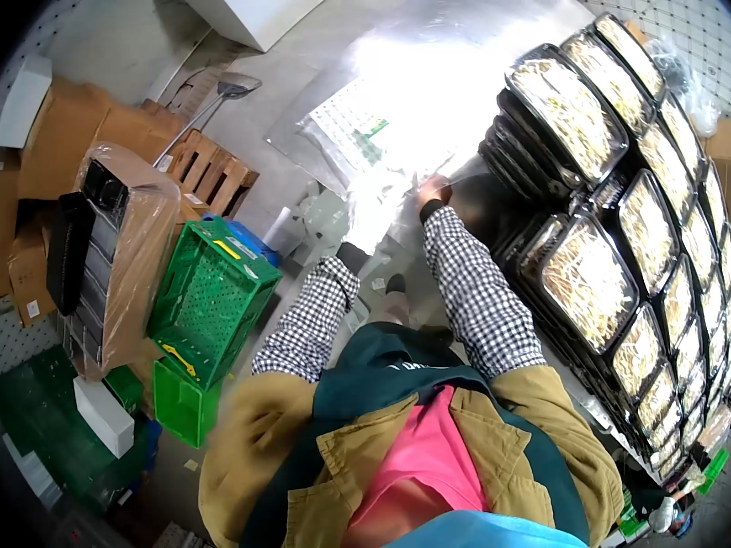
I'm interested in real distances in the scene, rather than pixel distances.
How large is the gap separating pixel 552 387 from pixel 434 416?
124 millimetres

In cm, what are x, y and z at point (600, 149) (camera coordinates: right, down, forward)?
(29.9, -16.5, 24.3)

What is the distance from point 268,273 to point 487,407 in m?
0.921

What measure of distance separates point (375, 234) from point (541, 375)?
307 mm

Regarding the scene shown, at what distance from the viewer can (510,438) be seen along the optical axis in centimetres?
16.9

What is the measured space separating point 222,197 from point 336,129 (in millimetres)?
998

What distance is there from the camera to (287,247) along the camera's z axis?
141.6 centimetres

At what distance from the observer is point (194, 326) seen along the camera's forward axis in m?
1.191

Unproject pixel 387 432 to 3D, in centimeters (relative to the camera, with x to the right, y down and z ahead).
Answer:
(1.7, 13.7, 21.6)

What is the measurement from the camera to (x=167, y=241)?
820 millimetres

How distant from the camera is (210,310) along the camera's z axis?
1169 mm

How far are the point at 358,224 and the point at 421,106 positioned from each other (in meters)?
0.322

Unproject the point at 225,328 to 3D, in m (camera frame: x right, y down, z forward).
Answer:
(-0.645, 0.246, 1.172)

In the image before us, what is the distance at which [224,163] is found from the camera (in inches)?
49.80

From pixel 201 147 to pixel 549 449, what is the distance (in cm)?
174.2

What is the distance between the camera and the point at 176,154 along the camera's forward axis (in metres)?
1.259

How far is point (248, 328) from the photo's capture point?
108.9 centimetres

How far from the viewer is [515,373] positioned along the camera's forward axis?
250 mm
